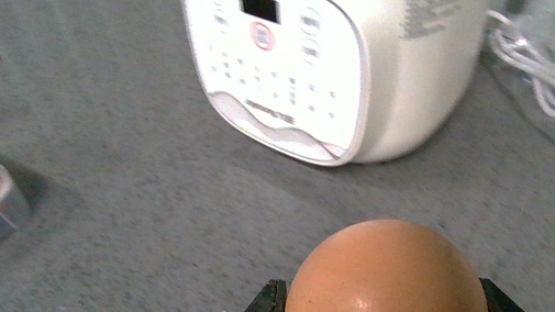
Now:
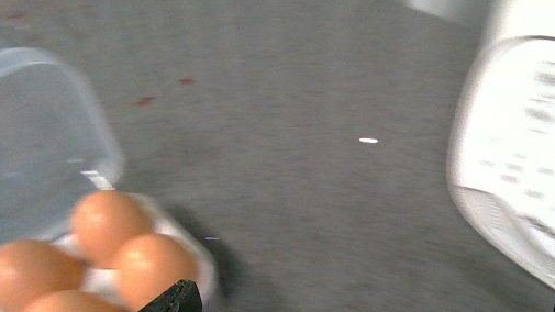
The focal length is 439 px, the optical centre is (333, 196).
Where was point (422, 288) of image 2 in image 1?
[194, 174]
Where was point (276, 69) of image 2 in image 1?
[85, 41]
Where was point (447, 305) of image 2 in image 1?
[212, 182]
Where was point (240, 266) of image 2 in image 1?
[46, 186]
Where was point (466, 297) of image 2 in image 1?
[227, 174]
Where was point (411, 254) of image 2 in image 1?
[188, 154]
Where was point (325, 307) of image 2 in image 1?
[117, 199]
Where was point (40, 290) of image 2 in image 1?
out of view
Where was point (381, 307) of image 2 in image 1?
[161, 191]
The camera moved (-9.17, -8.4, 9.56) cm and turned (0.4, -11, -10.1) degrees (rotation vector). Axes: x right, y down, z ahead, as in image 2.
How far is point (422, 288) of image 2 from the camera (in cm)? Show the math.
Same point in image 1: (194, 174)
Lens distortion: small
Without the rotation = (194, 174) rotated by (-0.4, 11, 10.1) degrees = (287, 162)
Parallax in x = 287 − 422 = -135 px
Pixels from centre = 287 − 333 = -46 px
Depth = (focal length × move right − pixels from centre × move ahead) / parallax = (439 × (-9.17) − (-46) × 9.56) / (-135) = (-4025.63 − (-439.76)) / (-135) = -3585.87 / (-135) = 26.6 cm
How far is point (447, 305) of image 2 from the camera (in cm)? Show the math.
Same point in image 1: (212, 182)
Lens distortion: small
Without the rotation = (212, 182) rotated by (-0.4, 11, 10.1) degrees = (303, 172)
Parallax in x = 303 − 447 = -144 px
Pixels from centre = 303 − 333 = -30 px
Depth = (focal length × move right − pixels from centre × move ahead) / parallax = (439 × (-9.17) − (-30) × 9.56) / (-144) = (-4025.63 − (-286.8)) / (-144) = -3738.83 / (-144) = 26.0 cm
